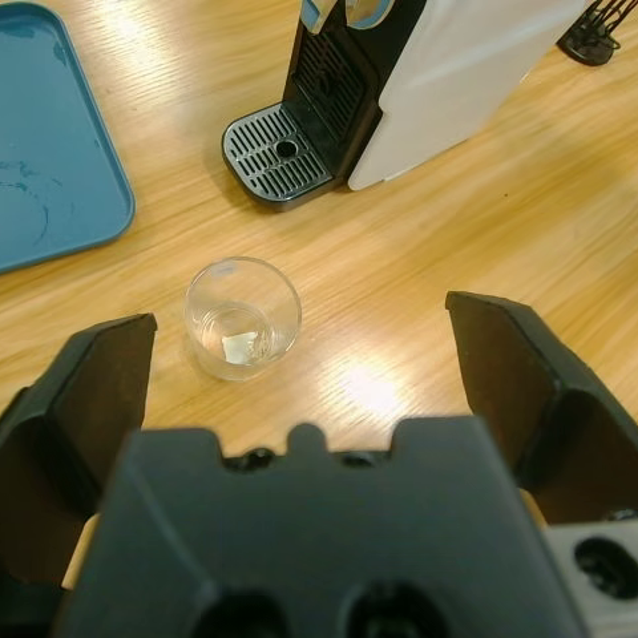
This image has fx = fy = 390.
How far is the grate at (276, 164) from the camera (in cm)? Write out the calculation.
Real size ≈ 8.2 cm
Edges: (245, 117), (297, 196)
Size in the image = sqrt((297 - 245)^2 + (196 - 117)^2) = 95 px
Depth = focal length * real size / size in the image = 390 * 8.2 / 95 = 33.7 cm
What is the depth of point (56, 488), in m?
0.08
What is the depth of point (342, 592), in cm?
4.0
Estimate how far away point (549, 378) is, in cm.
7.6
